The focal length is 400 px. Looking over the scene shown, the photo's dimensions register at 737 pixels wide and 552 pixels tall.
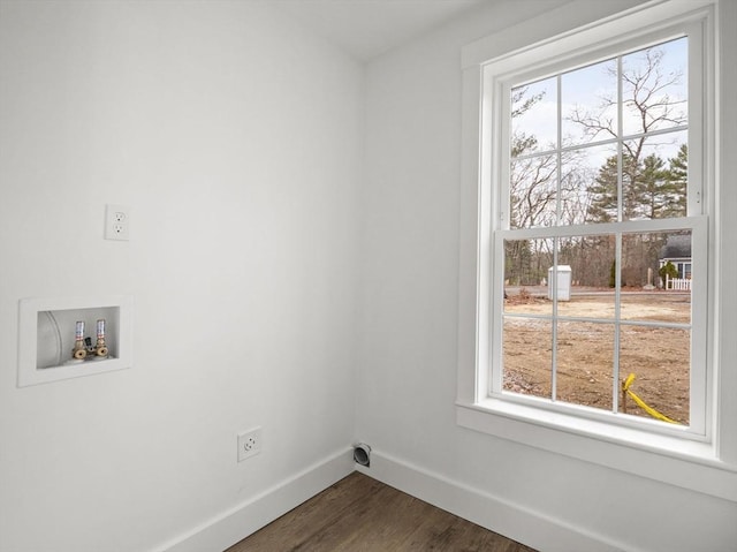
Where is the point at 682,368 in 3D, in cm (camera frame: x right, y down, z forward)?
(120, 35, 151)

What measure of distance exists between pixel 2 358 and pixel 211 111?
1116 millimetres

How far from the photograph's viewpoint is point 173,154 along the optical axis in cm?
152

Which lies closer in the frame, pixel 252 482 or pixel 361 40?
pixel 252 482

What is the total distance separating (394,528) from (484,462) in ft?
1.67

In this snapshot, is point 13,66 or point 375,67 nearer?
point 13,66

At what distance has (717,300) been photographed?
137 centimetres

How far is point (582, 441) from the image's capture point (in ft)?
5.19

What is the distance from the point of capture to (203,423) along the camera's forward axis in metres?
1.63

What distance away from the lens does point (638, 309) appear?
1.60m

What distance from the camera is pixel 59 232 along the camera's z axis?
48.9 inches

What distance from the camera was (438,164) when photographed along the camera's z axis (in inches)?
79.8

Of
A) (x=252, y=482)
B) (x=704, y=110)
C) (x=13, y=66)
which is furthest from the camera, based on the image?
(x=252, y=482)

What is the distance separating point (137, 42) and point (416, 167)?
1308mm

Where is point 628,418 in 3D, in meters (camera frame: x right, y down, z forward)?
(1.04, 0.57, 1.59)

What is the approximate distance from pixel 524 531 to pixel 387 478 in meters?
0.74

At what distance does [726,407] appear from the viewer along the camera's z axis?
1321mm

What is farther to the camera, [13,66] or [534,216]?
[534,216]

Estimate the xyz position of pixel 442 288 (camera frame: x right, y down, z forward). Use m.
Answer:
(0.38, 0.06, 2.01)

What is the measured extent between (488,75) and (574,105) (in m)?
0.42

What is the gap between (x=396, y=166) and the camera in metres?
2.20

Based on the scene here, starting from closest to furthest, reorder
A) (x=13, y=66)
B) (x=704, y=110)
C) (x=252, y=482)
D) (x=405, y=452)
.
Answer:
(x=13, y=66), (x=704, y=110), (x=252, y=482), (x=405, y=452)

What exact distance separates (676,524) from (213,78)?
243cm
